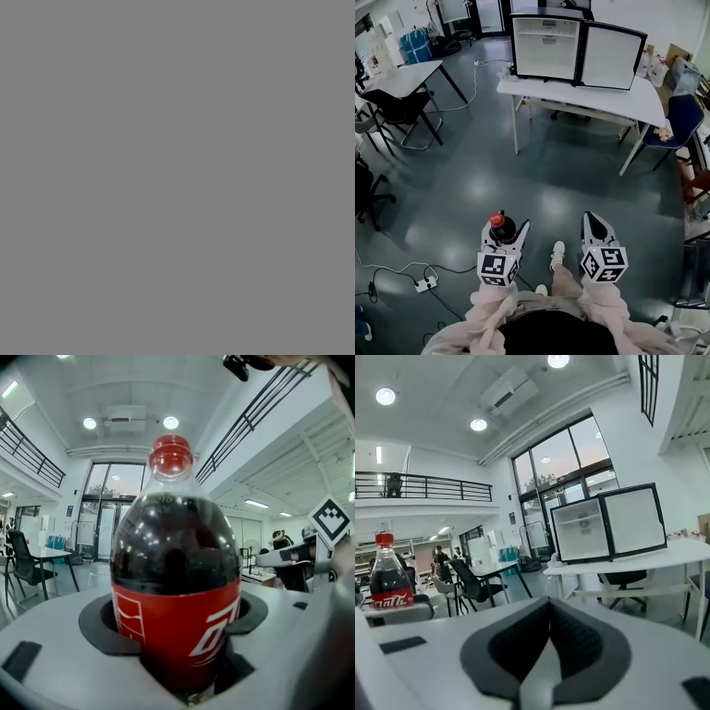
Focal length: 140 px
Question: I'd like the distance from the camera to the spot at pixel (x=439, y=490). Give it in feet. Number only.
Answer: 14.1

Question: I'd like the distance from the camera to the spot at pixel (x=650, y=541). Give it in feet. Number only.
Answer: 2.5

Question: I'd like the distance from the camera to the fridge near (x=583, y=530). Give it in feet. Number only.
Answer: 4.1

Question: I'd like the distance from the camera to the spot at pixel (x=506, y=459). Give it in feet. Number only.
Answer: 17.7

Question: I'd like the distance from the camera to the spot at pixel (x=467, y=629). Give it in feet. Number only.
Answer: 0.2

Question: I'd like the distance from the camera to the spot at pixel (x=481, y=605). Give it in feet. Number only.
Answer: 8.0

Question: Say the depth of the spot at pixel (x=468, y=579). Give it in feet. Number only.
Answer: 6.1

